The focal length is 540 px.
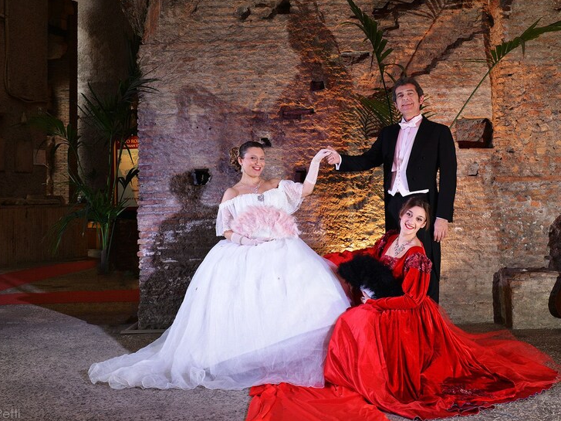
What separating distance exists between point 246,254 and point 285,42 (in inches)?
96.6

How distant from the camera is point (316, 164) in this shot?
143 inches

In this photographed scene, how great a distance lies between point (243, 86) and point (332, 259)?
85.9 inches

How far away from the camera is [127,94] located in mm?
5873

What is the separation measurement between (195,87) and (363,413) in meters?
3.49

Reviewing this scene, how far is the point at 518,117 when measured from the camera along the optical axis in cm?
502

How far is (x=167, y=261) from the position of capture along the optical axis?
5.16 m

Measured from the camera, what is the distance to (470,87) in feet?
16.5

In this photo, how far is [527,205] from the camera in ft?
16.4

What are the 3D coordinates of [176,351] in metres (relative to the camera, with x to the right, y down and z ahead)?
(-0.66, 0.89, 3.47)

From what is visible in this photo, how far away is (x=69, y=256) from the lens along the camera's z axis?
1255 centimetres

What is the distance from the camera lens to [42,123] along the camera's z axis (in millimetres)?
7378

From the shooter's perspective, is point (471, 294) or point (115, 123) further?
point (115, 123)

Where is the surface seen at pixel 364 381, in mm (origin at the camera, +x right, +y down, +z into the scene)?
(459, 930, 2944)

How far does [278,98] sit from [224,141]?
65cm

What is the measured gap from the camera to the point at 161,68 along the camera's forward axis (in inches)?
204

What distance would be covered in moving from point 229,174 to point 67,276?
563 cm

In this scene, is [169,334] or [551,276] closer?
[169,334]

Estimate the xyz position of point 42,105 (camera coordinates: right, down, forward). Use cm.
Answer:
(-613, -270, 1428)

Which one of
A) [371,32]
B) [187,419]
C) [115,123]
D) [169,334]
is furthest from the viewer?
[115,123]

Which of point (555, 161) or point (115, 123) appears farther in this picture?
point (115, 123)

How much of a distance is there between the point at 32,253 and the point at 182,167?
809 centimetres

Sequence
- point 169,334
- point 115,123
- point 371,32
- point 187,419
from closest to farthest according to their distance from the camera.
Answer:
point 187,419 < point 169,334 < point 371,32 < point 115,123
